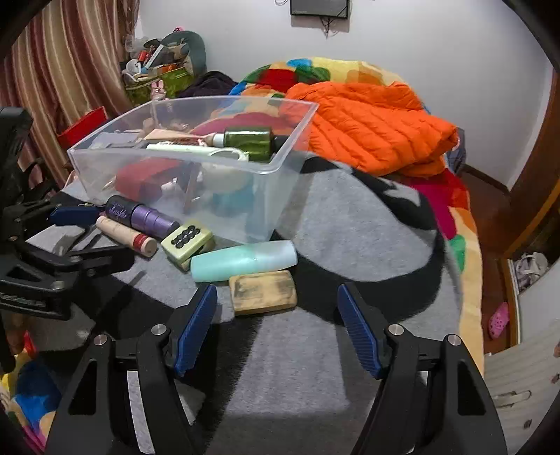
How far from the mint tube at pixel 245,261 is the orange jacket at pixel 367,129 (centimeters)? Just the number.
40.4
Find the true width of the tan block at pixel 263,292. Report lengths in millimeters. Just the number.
26
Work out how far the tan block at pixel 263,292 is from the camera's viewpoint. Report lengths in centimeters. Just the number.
12.8
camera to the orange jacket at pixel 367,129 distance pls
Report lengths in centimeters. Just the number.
38.8
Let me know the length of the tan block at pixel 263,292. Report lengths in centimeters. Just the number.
4.0
